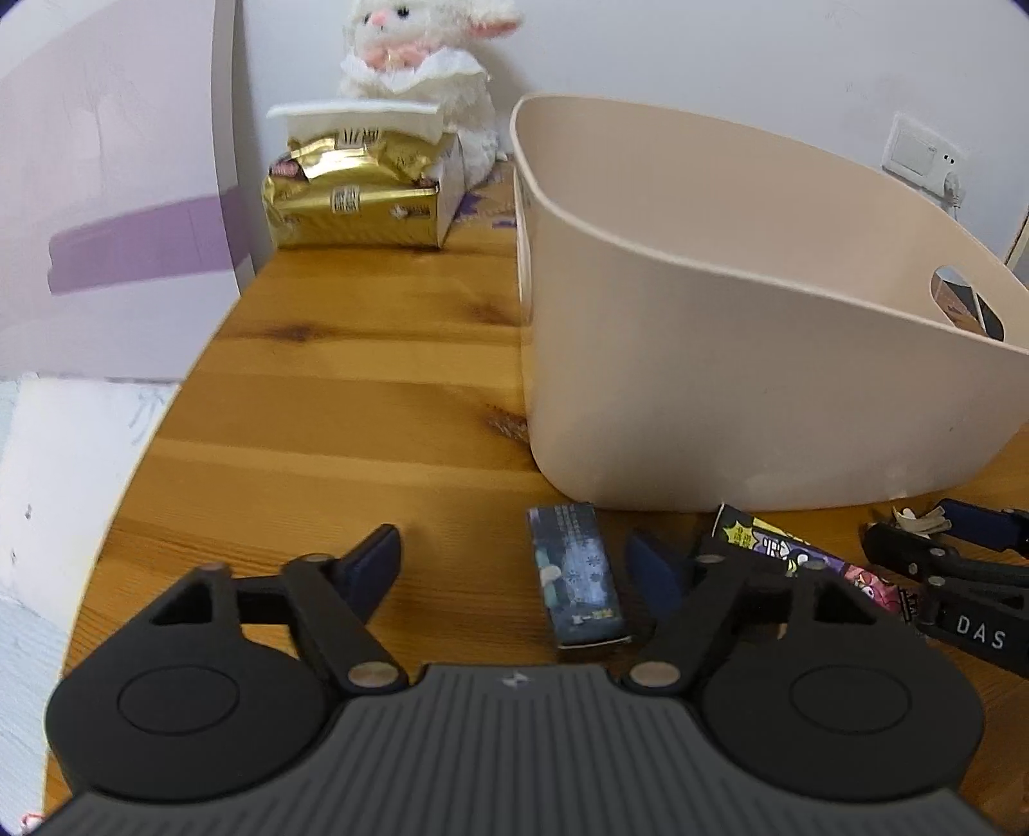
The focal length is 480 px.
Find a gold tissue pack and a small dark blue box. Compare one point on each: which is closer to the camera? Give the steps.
Gold tissue pack: pixel (361, 193), depth ≈ 29.6 cm
Small dark blue box: pixel (577, 576), depth ≈ 14.9 cm
Compare the depths: 14.9 < 29.6
Closer to the camera: small dark blue box
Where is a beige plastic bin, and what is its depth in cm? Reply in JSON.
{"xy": [740, 361], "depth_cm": 11.1}
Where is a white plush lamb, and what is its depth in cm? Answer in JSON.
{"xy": [418, 71], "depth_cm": 30.7}
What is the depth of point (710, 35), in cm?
36.0
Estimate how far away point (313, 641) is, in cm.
6.8
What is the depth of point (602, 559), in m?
0.152
